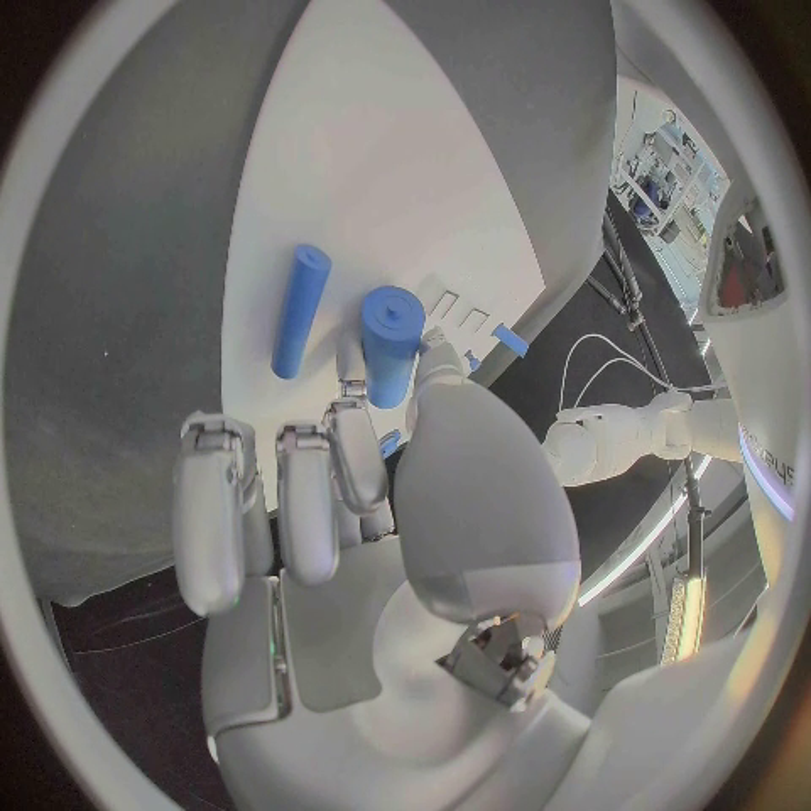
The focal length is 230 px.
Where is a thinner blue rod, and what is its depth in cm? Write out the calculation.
Position in the image: (303, 311)
Edge pixels: (285, 379), (315, 247)
Size in pixels = sqrt((315 - 285)**2 + (379 - 247)**2) = 135 px
Physical size ~ 4.9 cm
Depth = focal length * physical size / size in pixels = 230 * 4.9 / 135 = 8.3 cm
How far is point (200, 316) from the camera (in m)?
0.067
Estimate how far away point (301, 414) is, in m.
0.158
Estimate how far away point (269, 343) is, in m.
0.096
